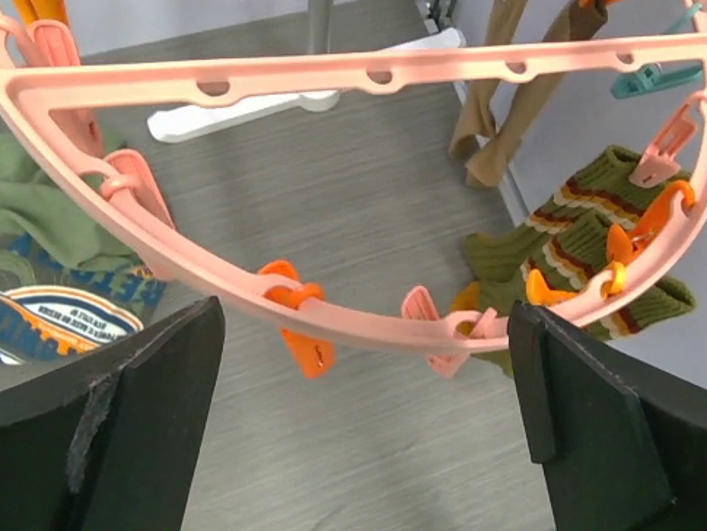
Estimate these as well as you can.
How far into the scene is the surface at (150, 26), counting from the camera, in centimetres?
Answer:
64.4
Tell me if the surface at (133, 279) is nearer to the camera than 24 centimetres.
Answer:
No.
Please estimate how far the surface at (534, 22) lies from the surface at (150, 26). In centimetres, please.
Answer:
42.3
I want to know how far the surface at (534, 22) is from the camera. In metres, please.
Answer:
0.571
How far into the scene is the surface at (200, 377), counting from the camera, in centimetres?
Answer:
13.4
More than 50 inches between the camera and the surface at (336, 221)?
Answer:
No.
